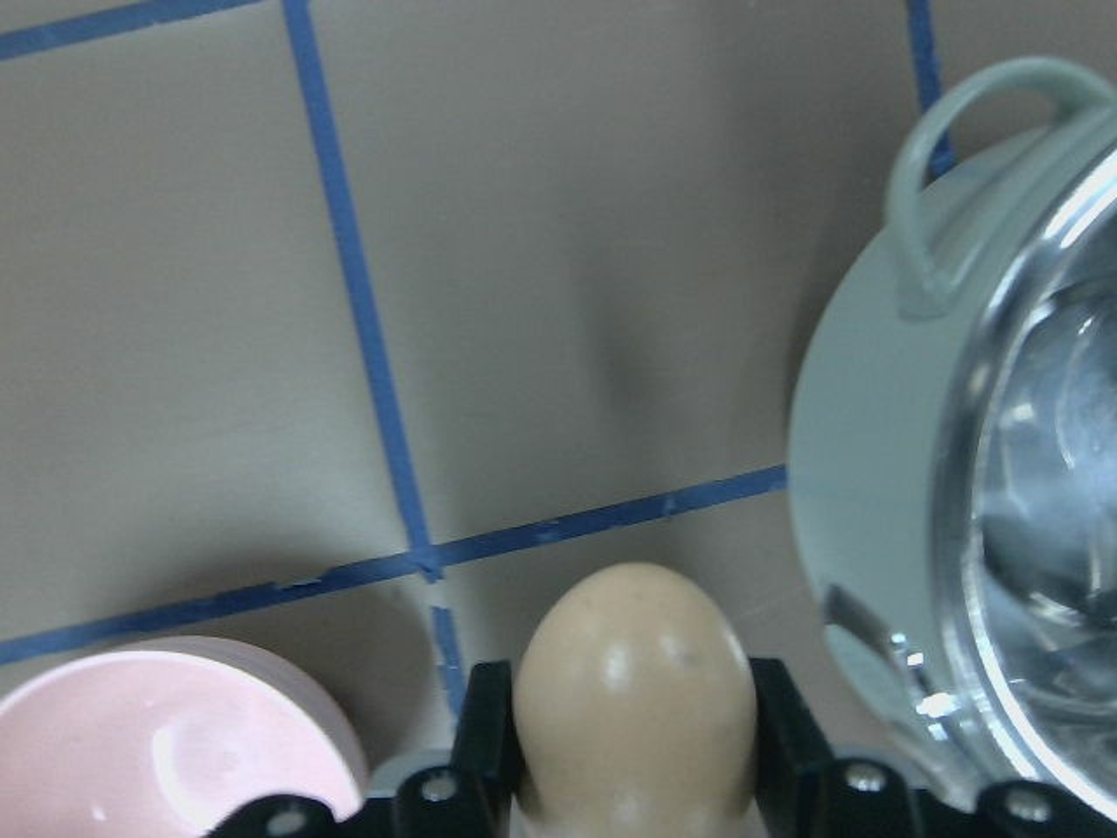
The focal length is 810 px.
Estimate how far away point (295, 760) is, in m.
0.325
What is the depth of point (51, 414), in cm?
32.9
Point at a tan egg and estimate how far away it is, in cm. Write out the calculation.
Position in the image: (634, 697)
Opposite edges: (513, 700), (754, 700)
Apparent span = 754 - 513 = 241 px
Real span: about 4.1 cm
Distance from the camera = focal length * real span / apparent span = 810 * 4.1 / 241 = 13.8 cm
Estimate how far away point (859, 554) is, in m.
0.239
